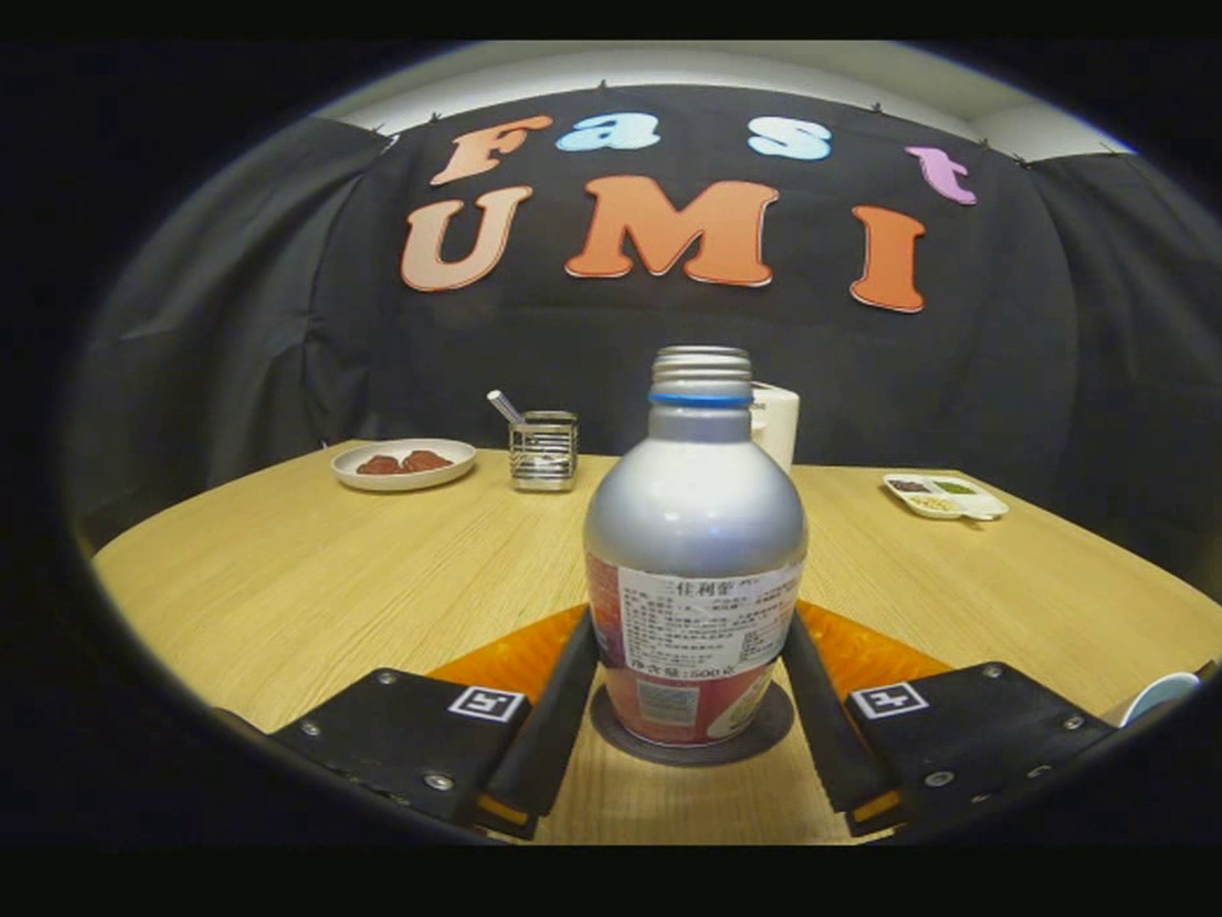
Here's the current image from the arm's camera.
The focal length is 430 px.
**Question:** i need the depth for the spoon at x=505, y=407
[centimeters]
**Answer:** Approximately 45.2 cm.

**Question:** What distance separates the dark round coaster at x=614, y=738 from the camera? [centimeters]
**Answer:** Approximately 14.8 cm.

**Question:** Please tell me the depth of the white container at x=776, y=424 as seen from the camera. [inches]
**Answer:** Approximately 19.0 in.

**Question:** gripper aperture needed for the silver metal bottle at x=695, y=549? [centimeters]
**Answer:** Approximately 5.9 cm.

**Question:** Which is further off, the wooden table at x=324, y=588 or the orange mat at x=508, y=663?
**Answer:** The wooden table.

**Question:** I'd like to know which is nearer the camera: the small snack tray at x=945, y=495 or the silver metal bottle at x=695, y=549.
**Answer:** The silver metal bottle.

